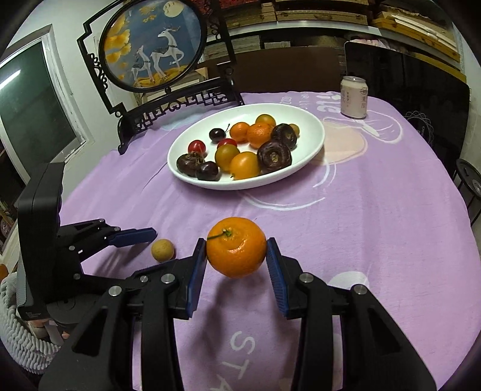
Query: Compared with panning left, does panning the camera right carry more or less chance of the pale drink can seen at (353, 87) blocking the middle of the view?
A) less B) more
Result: B)
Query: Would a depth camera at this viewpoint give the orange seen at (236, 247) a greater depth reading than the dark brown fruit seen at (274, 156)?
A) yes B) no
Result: B)
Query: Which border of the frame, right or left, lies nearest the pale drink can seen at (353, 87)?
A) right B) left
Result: A)
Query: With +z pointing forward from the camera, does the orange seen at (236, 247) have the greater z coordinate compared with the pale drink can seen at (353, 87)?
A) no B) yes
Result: A)
